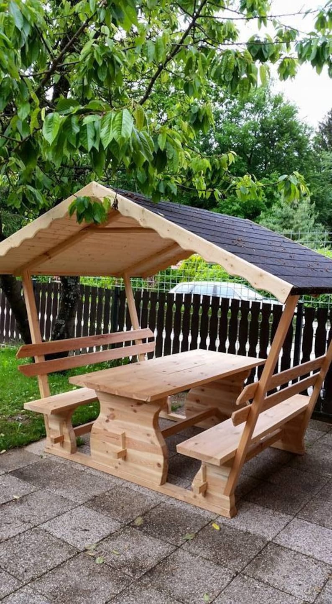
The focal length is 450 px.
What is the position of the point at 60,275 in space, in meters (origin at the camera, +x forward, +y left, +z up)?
(5.23, 1.22, 0.30)

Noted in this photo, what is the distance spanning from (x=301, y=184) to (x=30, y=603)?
423 centimetres

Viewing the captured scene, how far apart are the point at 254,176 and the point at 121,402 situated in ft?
11.5

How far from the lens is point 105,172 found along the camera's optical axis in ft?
17.5

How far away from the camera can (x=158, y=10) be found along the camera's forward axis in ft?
17.4

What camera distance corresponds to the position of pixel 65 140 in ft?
8.08

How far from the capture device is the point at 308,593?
2.50 m

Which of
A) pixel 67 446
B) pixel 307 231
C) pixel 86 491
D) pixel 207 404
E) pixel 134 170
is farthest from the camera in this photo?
pixel 307 231

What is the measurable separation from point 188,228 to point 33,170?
4.95ft

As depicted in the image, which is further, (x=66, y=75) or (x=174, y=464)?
(x=66, y=75)

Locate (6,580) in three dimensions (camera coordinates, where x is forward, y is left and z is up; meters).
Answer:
(2.51, 0.89, -1.55)

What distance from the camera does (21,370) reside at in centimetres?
402

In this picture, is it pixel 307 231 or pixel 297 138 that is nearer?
pixel 307 231

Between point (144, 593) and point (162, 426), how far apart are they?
2.74 metres

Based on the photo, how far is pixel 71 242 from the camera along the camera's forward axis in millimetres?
4371

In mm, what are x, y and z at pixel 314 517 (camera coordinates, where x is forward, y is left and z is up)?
(3332, -1098, -1589)

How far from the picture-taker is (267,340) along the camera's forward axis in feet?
20.3

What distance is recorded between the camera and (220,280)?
398 inches

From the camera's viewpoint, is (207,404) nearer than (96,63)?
No

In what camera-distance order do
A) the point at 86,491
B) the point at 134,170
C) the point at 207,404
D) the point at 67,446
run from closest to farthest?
the point at 134,170, the point at 86,491, the point at 67,446, the point at 207,404

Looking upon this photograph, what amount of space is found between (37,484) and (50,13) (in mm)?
5250

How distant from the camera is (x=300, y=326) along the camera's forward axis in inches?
236

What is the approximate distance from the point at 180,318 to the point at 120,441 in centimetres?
360
